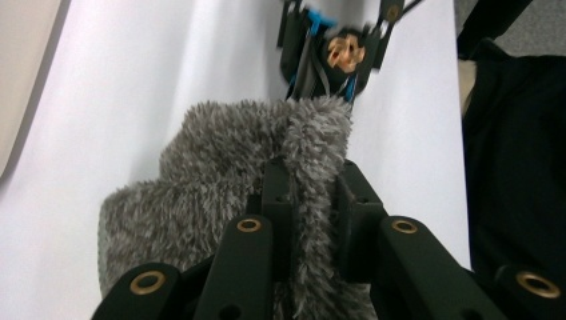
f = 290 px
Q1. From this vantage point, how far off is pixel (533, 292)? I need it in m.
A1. Around 0.052 meters

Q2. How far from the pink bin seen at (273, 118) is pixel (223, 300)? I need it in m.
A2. I can't spot any pink bin.

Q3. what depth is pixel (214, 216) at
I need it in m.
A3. Around 0.111 meters

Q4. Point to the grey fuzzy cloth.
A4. (220, 174)

